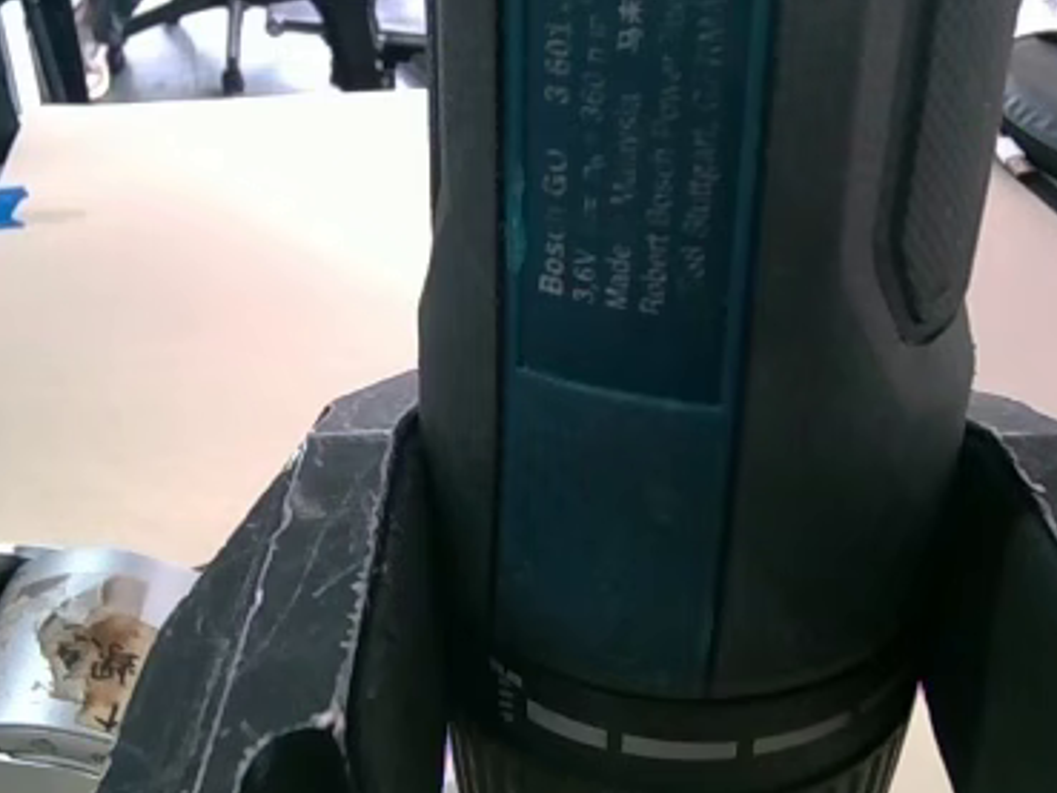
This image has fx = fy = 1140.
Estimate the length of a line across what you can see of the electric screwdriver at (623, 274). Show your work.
Actual size ≈ 3.2 cm
Edges: (432, 273), (967, 277)
Apparent size = √((967 − 432)² + (277 − 273)²) = 535 px
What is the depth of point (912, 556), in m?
0.074
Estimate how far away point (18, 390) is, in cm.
41.7
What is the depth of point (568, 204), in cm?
6.3
